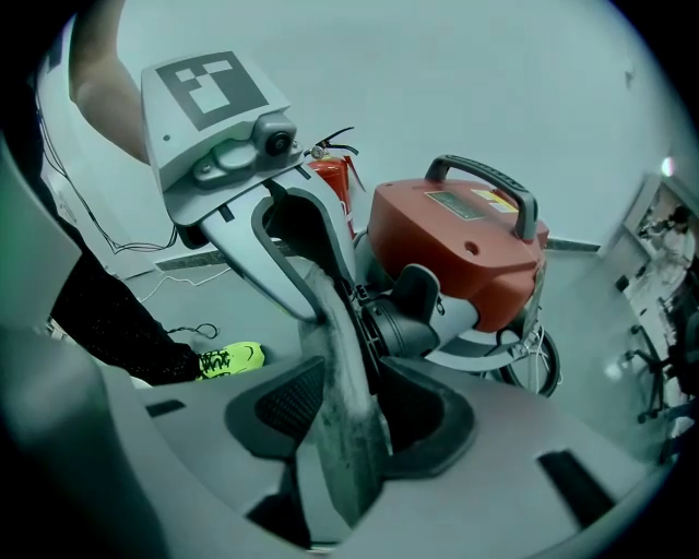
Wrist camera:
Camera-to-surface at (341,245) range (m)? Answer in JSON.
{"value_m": 0.131}
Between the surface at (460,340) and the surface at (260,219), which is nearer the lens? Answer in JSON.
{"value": "surface at (260,219)"}
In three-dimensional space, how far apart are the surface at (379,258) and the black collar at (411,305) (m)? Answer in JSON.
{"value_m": 0.074}
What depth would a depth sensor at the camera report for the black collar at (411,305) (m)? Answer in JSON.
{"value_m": 0.118}
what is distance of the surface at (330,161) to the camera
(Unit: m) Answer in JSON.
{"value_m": 0.386}
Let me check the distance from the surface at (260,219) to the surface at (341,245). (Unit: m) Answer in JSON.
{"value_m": 0.063}
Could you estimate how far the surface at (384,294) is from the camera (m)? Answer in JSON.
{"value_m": 0.140}
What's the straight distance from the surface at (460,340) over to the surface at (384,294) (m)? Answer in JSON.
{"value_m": 0.089}
